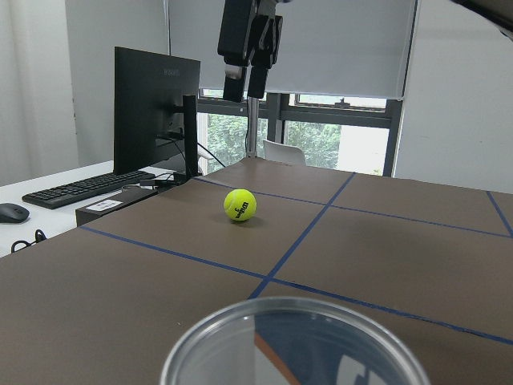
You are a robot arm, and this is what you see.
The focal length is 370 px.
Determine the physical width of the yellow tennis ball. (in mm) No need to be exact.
~67 mm
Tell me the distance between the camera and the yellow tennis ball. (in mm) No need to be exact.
~763 mm
